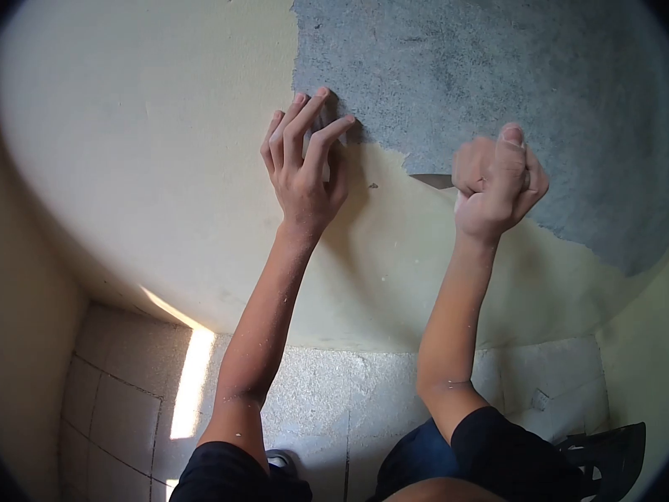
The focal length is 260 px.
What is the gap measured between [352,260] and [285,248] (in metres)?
0.157

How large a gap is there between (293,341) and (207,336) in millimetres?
303

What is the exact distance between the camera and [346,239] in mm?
411

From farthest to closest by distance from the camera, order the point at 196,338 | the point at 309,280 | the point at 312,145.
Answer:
1. the point at 196,338
2. the point at 309,280
3. the point at 312,145

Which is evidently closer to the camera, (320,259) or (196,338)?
(320,259)

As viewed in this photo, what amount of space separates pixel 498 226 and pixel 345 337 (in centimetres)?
63.6

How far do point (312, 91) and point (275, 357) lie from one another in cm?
33.4

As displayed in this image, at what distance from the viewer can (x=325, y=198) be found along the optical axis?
0.283m

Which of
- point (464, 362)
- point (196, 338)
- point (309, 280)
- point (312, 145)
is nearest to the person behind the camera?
point (312, 145)

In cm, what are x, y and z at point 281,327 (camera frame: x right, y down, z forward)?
(-7.0, 10.2, 33.0)

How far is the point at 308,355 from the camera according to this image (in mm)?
806

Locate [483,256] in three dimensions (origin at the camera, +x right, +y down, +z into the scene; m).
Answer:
(0.142, 0.006, 0.217)

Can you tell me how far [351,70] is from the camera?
21.5 cm

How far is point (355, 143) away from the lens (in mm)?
284

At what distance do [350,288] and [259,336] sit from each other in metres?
0.247

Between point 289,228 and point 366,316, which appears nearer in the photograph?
point 289,228

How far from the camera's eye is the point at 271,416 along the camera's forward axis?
65.4cm

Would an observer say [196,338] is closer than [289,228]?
No

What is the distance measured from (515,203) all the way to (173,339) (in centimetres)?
100.1

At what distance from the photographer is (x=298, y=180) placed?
26.0cm

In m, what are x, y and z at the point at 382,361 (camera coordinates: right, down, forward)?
(0.162, 0.375, 0.812)

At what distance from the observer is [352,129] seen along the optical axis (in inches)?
10.62

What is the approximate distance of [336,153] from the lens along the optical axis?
0.273m
